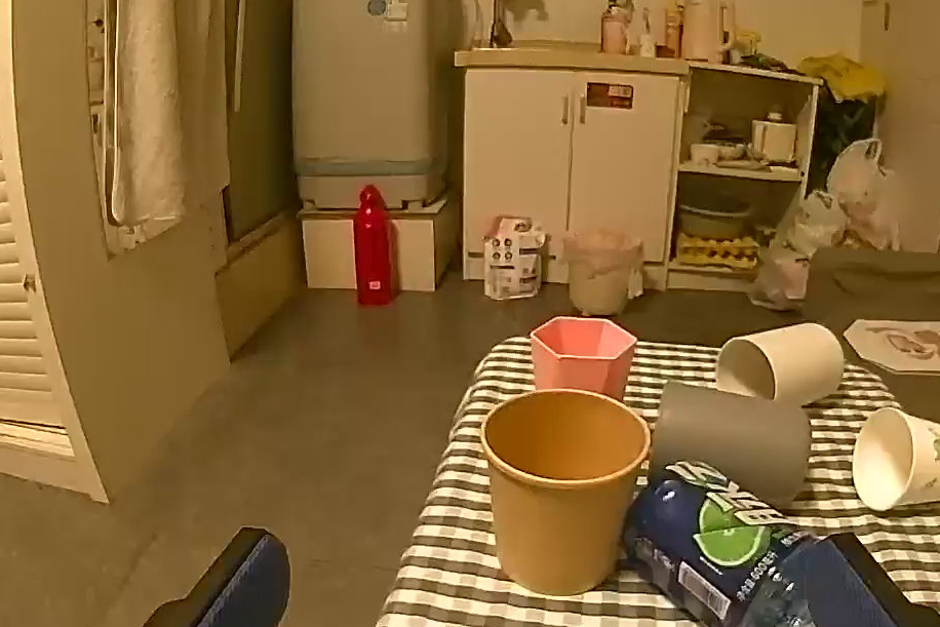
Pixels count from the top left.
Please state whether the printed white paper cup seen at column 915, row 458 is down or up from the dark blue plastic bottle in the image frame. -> Up.
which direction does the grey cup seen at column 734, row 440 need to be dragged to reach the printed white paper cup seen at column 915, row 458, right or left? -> Right.
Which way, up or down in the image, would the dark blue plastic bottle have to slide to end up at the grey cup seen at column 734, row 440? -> Up.
